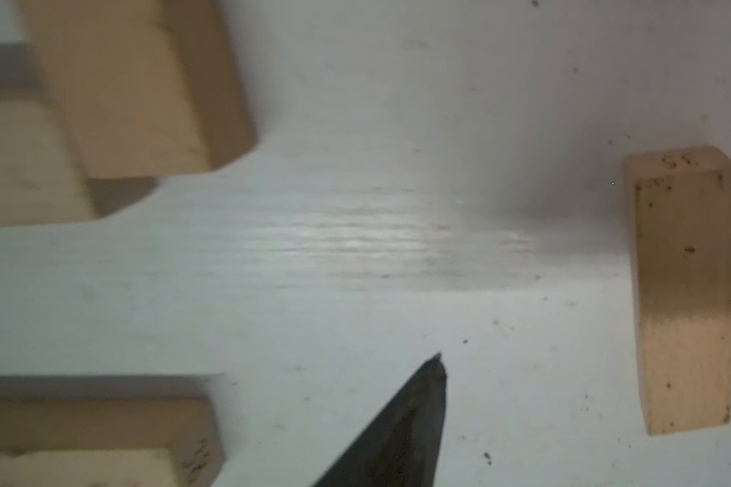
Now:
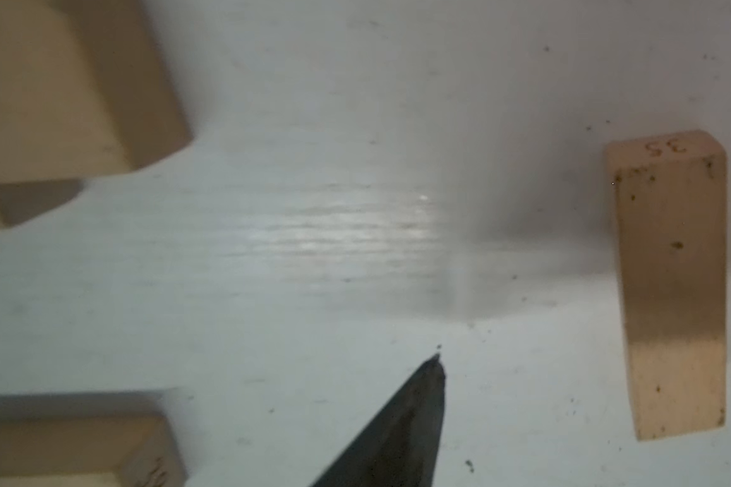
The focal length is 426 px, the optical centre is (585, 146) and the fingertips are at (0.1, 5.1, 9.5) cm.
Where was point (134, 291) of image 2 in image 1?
[194, 281]
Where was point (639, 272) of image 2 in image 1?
[653, 274]
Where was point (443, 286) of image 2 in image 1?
[472, 284]
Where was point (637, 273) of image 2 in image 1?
[651, 275]
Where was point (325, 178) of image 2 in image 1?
[371, 182]
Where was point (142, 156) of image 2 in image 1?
[218, 158]
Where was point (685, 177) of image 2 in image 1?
[699, 188]
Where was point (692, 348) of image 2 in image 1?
[701, 347]
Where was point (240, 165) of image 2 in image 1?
[297, 168]
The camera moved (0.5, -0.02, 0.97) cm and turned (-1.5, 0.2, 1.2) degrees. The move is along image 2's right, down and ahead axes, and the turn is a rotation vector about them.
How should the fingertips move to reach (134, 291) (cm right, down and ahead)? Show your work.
Same point in image 1: (194, 281)
Lens distortion: small
Without the rotation = (194, 281) rotated by (1.5, -0.2, -1.2) degrees = (197, 277)
Disparity in x = 197 − 134 = 63 px
Pixels from centre = 197 − 585 = -388 px
Depth = (focal length × move right − pixels from centre × move ahead) ÷ disparity = (426 × 0.5 − (-388) × 0.97) ÷ 63 = (213 − (-376.36)) ÷ 63 = 589.36 ÷ 63 = 9.4 cm
Right of the camera ≈ -10.0 cm
Down from the camera ≈ 3.0 cm
Offset = (right, down, depth) − fingertips = (-10.0, 3.0, 9.4) − (0.1, 5.1, 9.5) = (-10.1, -2.1, -0.1) cm
Between the fingers? no
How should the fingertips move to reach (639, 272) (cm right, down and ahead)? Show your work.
Same point in image 1: (653, 274)
Lens distortion: small
Without the rotation = (653, 274) rotated by (1.5, -0.2, -1.2) degrees = (654, 260)
Disparity in x = 654 − 639 = 15 px
Pixels from centre = 654 − 585 = 69 px
Depth = (focal length × move right − pixels from centre × move ahead) ÷ disparity = (426 × 0.5 − 69 × 0.97) ÷ 15 = (213 − 66.93) ÷ 15 = 146.07 ÷ 15 = 9.7 cm
Right of the camera ≈ 1.2 cm
Down from the camera ≈ 2.7 cm
Offset = (right, down, depth) − fingertips = (1.2, 2.7, 9.7) − (0.1, 5.1, 9.5) = (1.1, -2.4, 0.2) cm
Between the fingers? no
